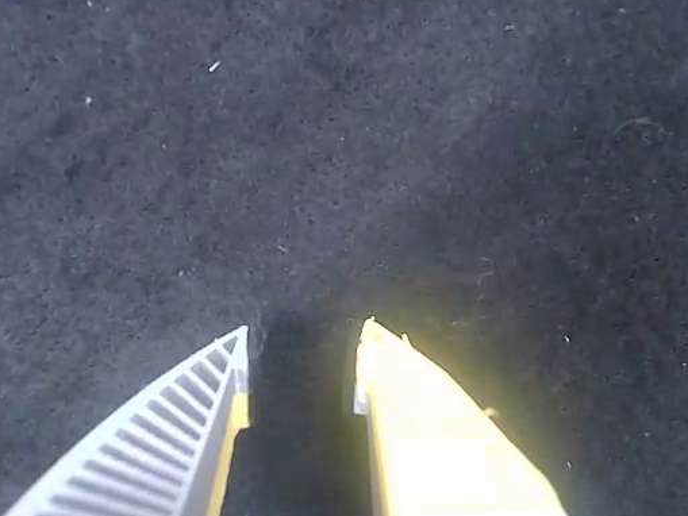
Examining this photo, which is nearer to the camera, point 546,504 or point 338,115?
point 546,504

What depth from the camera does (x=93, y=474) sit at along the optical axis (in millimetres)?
84

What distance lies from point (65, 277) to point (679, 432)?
0.141 meters

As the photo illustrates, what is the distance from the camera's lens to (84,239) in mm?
126

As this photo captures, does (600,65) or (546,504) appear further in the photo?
(600,65)

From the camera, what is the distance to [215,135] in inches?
4.98

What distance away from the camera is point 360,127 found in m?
0.129

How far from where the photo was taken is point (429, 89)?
130 mm

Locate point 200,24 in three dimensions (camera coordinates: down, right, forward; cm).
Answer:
(-4.8, -2.9, 12.5)

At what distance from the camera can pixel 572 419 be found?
0.141 m

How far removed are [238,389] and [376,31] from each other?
7.7 cm

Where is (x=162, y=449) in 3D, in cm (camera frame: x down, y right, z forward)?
(2.9, -2.7, 9.1)

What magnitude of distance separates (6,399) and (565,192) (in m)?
0.127

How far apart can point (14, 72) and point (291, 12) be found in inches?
2.27

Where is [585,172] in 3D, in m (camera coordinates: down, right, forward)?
(-0.019, 0.052, 0.136)

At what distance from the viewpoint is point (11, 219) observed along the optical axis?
0.125 metres

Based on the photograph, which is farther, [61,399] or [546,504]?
[61,399]

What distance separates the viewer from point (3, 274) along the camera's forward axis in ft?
0.412

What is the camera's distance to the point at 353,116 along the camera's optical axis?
0.423 feet

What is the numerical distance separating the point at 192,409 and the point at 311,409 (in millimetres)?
38

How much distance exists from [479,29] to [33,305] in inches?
4.32
